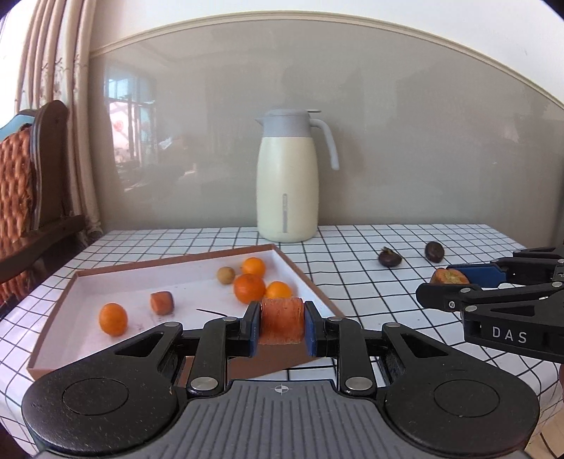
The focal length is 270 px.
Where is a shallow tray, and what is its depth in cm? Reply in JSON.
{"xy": [80, 315], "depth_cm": 29.0}
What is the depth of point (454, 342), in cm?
25.5
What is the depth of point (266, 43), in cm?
51.7
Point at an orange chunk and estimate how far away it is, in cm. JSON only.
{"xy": [282, 319], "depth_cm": 12.8}
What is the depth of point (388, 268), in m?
0.442
